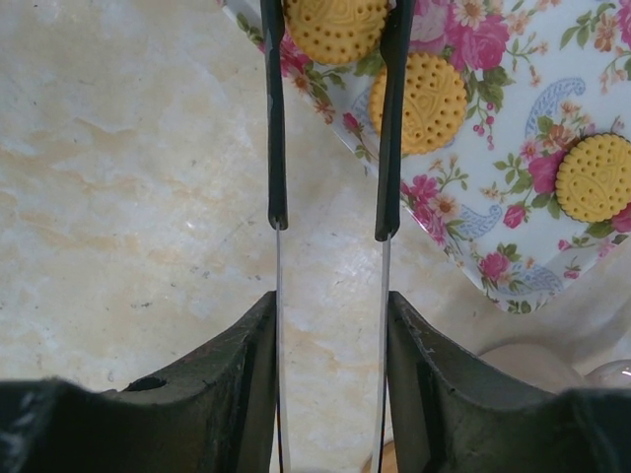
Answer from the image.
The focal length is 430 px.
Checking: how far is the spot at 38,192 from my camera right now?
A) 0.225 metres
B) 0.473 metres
A) 0.225 metres
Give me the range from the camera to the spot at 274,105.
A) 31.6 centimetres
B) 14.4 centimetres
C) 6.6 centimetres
B) 14.4 centimetres
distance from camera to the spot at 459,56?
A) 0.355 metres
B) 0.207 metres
B) 0.207 metres
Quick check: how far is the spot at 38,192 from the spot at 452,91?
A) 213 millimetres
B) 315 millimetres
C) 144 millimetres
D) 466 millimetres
A) 213 millimetres
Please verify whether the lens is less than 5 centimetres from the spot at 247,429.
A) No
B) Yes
A) No
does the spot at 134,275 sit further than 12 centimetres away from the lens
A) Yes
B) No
A) Yes
